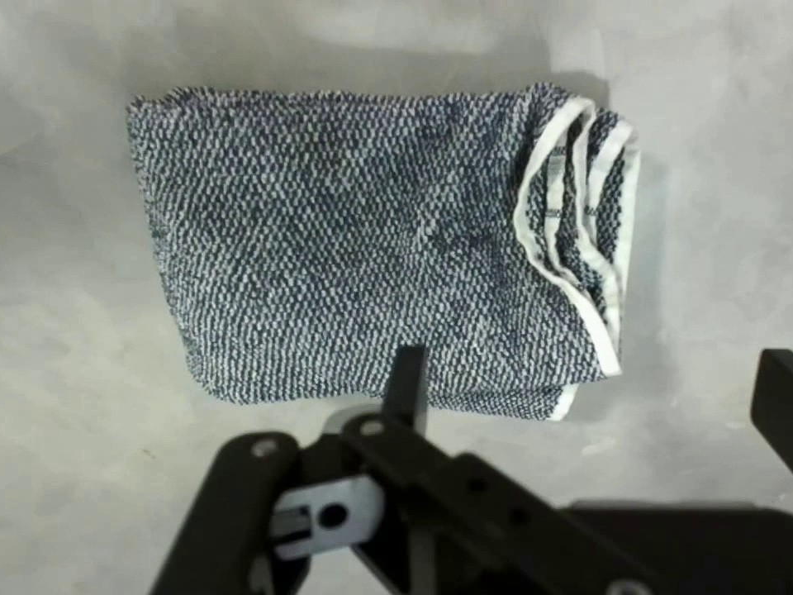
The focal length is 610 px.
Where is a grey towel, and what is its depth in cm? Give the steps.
Position in the image: (376, 224)
Opposite edges: (155, 256), (628, 250)
Size in the image = sqrt((628 - 155)^2 + (256 - 250)^2) = 473 px
True size ≈ 20.6 cm
Distance = focal length * true size / size in the image = 610 * 20.6 / 473 = 26.6 cm
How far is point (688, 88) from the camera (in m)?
0.287
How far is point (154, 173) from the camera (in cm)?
24.3
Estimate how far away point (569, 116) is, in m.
0.248
